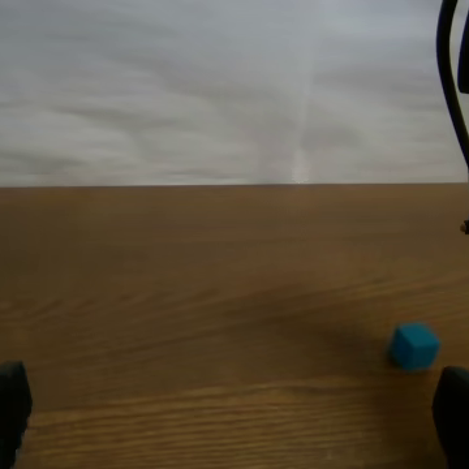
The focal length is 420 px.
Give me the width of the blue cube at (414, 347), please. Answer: roughly 1.5 in
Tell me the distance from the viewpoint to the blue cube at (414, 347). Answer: roughly 13.4 in
